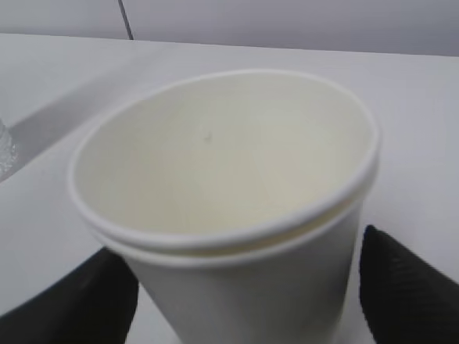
The distance from the camera to the cup at pixel (214, 289) comes out to 3.1 in.
For the fingers to line up with the cup at pixel (214, 289), the hand should shift 0.3 in left.
